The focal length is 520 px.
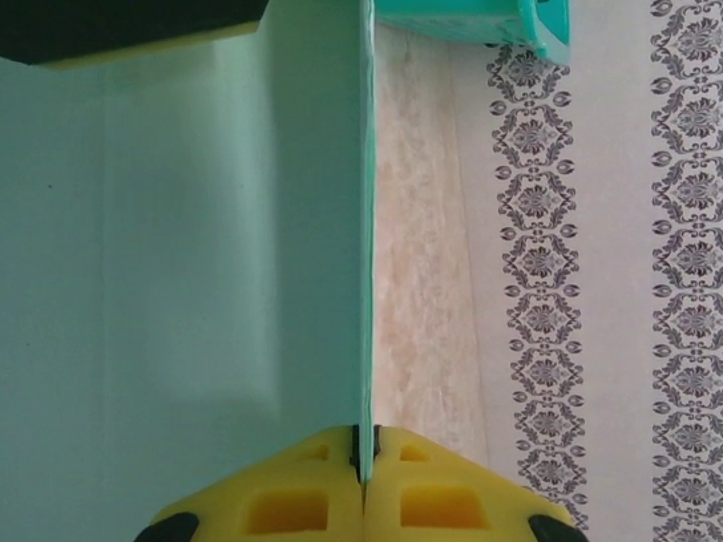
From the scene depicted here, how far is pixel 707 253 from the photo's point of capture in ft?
1.458

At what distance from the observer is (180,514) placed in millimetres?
64

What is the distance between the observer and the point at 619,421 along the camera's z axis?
1.708ft

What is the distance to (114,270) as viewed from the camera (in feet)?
0.432

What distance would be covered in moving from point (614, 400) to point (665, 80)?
30.0 centimetres

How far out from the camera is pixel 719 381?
0.472 metres

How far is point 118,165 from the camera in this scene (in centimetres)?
12.8

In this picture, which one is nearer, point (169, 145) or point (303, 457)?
point (303, 457)

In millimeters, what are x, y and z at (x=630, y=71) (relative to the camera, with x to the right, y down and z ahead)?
(223, -166, 426)

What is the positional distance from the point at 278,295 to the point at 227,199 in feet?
0.091

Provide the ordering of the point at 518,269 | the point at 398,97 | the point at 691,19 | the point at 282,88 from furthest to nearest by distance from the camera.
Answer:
1. the point at 518,269
2. the point at 691,19
3. the point at 398,97
4. the point at 282,88

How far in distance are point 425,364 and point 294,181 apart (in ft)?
0.979

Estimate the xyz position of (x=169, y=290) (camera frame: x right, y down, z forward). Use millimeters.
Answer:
(-49, 5, 134)

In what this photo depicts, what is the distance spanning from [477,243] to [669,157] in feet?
0.595

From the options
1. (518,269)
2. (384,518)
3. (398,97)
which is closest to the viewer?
(384,518)

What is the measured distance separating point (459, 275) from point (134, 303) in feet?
1.295

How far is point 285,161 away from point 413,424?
294 mm

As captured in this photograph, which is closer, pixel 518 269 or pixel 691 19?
pixel 691 19

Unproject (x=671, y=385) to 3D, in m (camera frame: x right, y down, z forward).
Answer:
(0.292, 0.108, 0.490)

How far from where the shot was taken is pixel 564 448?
0.554m

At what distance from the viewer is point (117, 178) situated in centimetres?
12.8

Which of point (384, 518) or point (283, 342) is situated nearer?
point (384, 518)

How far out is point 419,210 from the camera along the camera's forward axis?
400 millimetres
